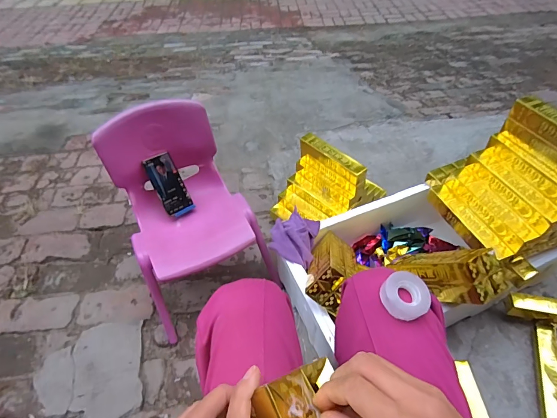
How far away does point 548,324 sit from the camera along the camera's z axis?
812 millimetres

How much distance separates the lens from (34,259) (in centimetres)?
108.8

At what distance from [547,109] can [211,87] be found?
4.937 feet

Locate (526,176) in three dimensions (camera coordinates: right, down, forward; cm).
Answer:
(52.1, -6.9, 70.9)

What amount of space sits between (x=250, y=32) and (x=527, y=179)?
235.7 cm

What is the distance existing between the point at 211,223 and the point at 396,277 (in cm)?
53.8

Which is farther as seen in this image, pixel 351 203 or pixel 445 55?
pixel 445 55

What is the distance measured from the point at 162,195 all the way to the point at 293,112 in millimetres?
880

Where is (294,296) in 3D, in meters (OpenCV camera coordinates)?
(0.041, 0.224, 0.860)

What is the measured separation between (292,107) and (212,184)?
0.811 m

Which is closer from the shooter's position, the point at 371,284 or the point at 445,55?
the point at 371,284

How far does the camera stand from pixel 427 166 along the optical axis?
1225 mm

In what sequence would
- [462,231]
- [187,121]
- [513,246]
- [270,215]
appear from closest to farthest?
[513,246]
[462,231]
[187,121]
[270,215]

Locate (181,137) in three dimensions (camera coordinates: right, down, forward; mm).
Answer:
(-249, -183, 863)

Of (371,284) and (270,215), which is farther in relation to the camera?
(270,215)

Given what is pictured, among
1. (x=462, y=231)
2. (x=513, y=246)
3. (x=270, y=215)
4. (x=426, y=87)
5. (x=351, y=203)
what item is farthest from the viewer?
(x=426, y=87)

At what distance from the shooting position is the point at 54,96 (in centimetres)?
178.8

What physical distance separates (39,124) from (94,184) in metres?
0.554

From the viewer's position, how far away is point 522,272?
734 millimetres

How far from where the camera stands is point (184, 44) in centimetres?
249.7

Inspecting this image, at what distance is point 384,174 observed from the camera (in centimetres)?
122.1

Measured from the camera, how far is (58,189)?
1.278m

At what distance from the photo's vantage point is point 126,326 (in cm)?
94.0
